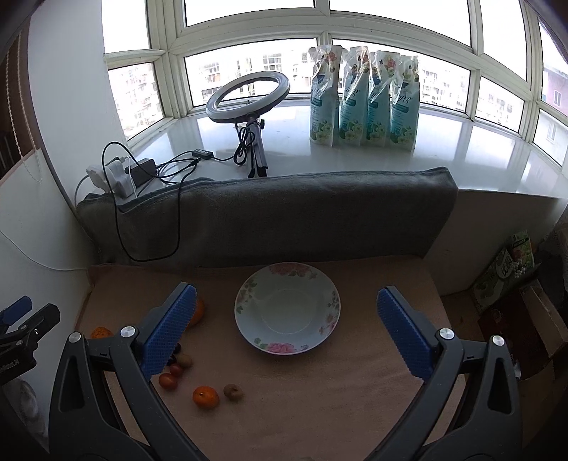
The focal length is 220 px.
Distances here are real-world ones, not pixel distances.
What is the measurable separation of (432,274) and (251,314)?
18.83 inches

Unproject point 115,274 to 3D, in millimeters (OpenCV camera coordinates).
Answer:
(-446, 134, 435)

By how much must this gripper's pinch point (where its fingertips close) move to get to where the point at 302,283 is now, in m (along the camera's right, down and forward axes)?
(0.032, 0.076, 0.268)

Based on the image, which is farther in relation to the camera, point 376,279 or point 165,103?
point 165,103

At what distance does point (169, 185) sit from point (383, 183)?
1.256ft

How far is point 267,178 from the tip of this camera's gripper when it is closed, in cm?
23.4

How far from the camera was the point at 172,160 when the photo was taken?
0.47 meters

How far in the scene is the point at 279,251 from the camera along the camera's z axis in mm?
404

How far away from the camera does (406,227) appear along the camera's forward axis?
0.36 m

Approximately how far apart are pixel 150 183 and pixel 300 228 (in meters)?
0.32

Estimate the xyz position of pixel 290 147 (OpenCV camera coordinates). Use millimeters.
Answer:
(11, -164, 454)

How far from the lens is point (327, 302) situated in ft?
1.17

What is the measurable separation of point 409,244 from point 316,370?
0.30m

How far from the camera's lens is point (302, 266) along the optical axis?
1.334 feet

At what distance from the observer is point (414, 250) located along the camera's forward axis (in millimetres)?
409

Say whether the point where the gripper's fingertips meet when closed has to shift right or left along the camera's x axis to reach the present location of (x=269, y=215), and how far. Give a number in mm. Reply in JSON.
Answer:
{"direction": "left", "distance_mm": 25}

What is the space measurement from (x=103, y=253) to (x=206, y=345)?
0.39m

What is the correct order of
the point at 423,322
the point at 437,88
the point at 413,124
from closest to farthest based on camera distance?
the point at 423,322 → the point at 413,124 → the point at 437,88

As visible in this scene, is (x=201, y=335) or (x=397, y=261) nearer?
(x=201, y=335)

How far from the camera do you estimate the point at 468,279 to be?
529 millimetres

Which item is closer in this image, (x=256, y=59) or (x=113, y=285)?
(x=113, y=285)

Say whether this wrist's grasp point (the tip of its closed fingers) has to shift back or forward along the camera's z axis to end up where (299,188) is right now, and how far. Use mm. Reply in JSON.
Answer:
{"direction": "forward", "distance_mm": 193}

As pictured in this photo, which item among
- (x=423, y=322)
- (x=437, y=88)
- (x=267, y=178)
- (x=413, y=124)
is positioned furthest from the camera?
(x=437, y=88)

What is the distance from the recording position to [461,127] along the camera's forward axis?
65.1cm

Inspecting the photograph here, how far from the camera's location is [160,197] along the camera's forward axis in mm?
337

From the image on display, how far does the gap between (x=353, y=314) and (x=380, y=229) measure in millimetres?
159

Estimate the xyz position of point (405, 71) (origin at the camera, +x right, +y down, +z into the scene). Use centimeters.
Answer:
(26.1, -32.9, 33.3)
